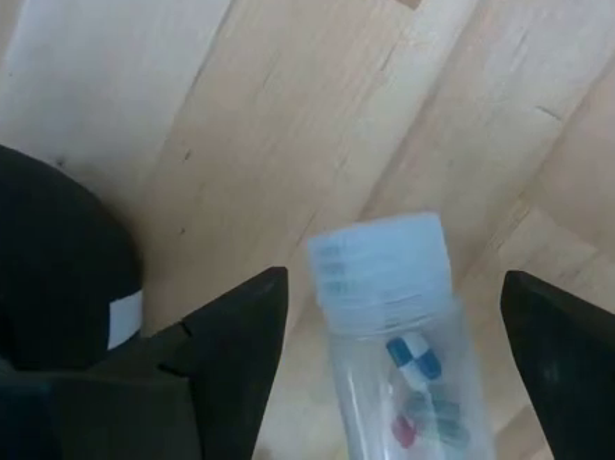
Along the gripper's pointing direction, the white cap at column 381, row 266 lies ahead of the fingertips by 5 mm.
